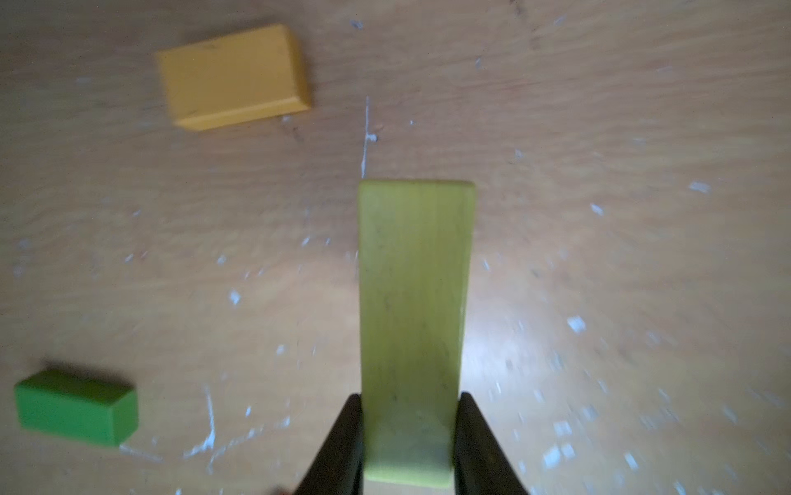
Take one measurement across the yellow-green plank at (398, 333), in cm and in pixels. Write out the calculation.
Physical size ≈ 2.8 cm
Edges: (360, 333), (462, 334)
Size in the image = √((462 − 360)² + (334 − 333)²) = 102 px
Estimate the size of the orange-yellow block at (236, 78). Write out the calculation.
Physical size ≈ 6.0 cm
Edges: (166, 94), (304, 64)
Size in the image = √((304 − 166)² + (94 − 64)²) = 141 px
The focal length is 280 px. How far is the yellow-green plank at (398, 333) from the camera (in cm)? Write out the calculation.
Depth = focal length × physical size / size in the image = 280 × 2.8 / 102 = 7.7 cm
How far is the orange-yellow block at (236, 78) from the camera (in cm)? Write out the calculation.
Depth = focal length × physical size / size in the image = 280 × 6.0 / 141 = 11.9 cm
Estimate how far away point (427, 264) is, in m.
0.07
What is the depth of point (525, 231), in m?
0.14
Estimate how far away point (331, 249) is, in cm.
14.4
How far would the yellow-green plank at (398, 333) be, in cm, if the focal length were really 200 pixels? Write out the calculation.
Depth = focal length × physical size / size in the image = 200 × 2.8 / 102 = 5.5 cm
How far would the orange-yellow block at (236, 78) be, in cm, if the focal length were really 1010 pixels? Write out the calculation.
Depth = focal length × physical size / size in the image = 1010 × 6.0 / 141 = 43.0 cm
